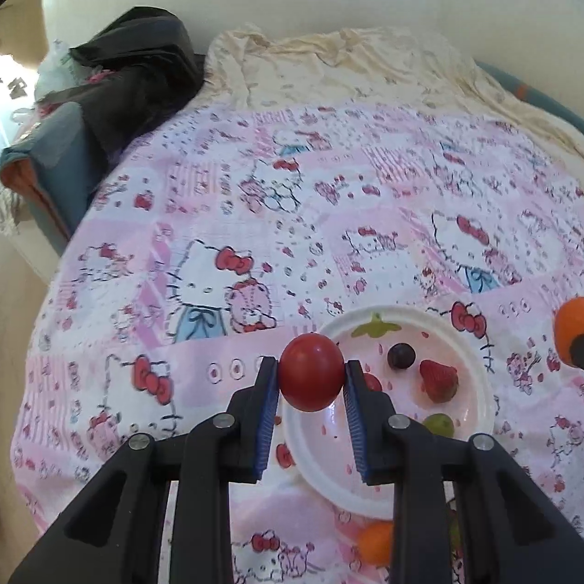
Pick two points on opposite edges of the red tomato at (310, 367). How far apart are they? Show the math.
Real span ≈ 3.4 cm
Edge pixels: (309, 332), (313, 411)
Span in pixels = √((313 - 309)² + (411 - 332)²) = 79 px
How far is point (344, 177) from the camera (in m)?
0.41
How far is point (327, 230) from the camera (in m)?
0.35
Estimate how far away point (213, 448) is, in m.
0.07
